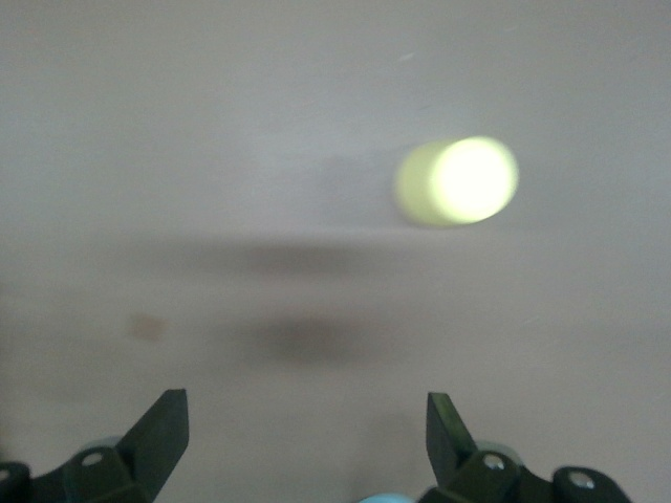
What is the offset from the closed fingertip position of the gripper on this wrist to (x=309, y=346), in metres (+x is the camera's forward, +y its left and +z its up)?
(0.206, 0.015, -0.025)

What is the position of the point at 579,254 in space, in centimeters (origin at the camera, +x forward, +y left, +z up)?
(36.8, -22.0, -0.1)

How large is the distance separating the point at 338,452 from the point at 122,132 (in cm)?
34.7

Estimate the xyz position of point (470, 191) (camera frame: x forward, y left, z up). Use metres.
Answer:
(0.275, -0.090, 0.042)

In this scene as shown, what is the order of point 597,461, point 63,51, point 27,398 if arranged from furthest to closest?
point 597,461 → point 27,398 → point 63,51

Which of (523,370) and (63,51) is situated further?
(523,370)

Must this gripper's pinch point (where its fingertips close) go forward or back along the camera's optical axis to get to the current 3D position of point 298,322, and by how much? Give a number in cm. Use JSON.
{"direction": "forward", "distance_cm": 20.3}

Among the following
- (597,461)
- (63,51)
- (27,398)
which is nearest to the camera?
(63,51)

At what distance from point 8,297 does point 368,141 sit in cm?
34.3

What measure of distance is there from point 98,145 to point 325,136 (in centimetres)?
19.2

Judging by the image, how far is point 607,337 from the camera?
38.0cm

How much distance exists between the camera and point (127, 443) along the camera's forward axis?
0.375 feet

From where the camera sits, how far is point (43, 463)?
37.6 cm

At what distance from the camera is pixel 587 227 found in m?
0.365

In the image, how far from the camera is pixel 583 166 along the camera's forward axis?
35.7 cm

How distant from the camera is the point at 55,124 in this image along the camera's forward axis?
0.336 meters

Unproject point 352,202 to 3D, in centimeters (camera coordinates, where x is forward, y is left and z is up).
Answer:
(35.4, -1.3, 4.4)

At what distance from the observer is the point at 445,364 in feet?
1.237

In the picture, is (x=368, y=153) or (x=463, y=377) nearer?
(x=368, y=153)

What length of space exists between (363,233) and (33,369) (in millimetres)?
322

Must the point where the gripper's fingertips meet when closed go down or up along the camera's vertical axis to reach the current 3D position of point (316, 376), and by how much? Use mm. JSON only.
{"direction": "down", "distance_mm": 54}

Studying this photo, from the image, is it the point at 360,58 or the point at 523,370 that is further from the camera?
the point at 523,370

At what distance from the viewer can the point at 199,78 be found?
33.5 cm

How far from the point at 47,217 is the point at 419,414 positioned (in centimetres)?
37.7

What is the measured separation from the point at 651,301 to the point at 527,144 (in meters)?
0.191

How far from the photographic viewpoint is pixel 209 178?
34.7cm

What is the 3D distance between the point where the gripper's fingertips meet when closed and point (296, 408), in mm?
232
